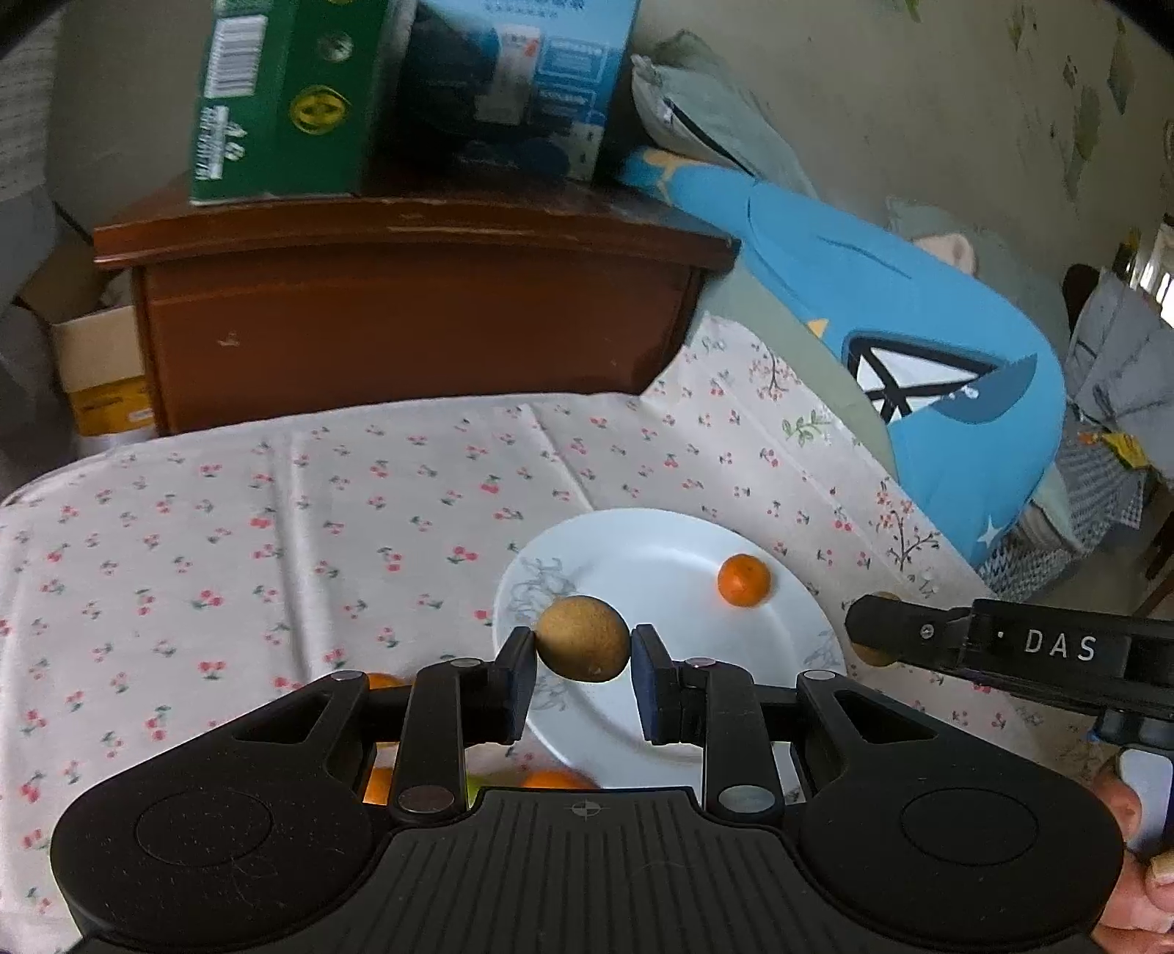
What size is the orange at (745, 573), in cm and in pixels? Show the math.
Actual size ≈ 3.2 cm
Endpoints: (742, 606), (748, 555)
Apparent size = sqrt((748 - 742)^2 + (606 - 555)^2) = 51 px
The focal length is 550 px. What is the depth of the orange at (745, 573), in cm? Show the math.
Depth = focal length * actual size / apparent size = 550 * 3.2 / 51 = 34.5 cm
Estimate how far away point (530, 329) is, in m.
0.42
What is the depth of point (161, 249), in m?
0.23
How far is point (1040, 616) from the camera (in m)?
0.10
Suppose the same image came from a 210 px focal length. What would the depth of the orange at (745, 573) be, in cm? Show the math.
Depth = focal length * actual size / apparent size = 210 * 3.2 / 51 = 13.2 cm
